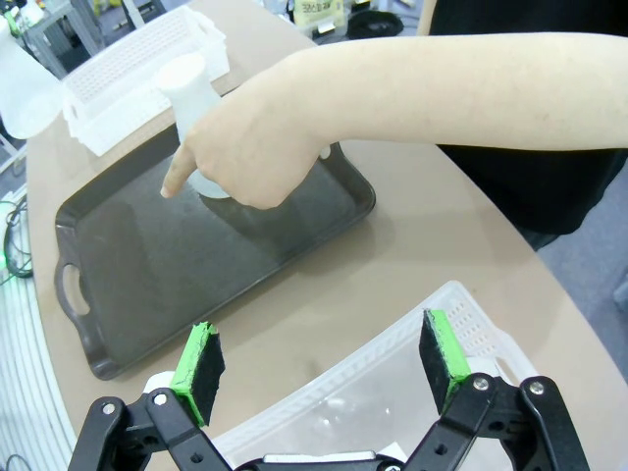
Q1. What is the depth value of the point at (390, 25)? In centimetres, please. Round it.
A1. The camera is 181 cm from the point at (390, 25).

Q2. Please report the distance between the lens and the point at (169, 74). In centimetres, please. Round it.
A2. Somewhere near 29 cm.

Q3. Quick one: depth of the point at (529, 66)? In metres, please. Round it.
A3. Close to 0.16 m.

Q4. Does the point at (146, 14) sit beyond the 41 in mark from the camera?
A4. Yep

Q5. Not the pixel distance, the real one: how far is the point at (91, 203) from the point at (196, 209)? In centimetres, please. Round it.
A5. Approximately 19 cm.

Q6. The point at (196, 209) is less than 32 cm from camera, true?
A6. Nope

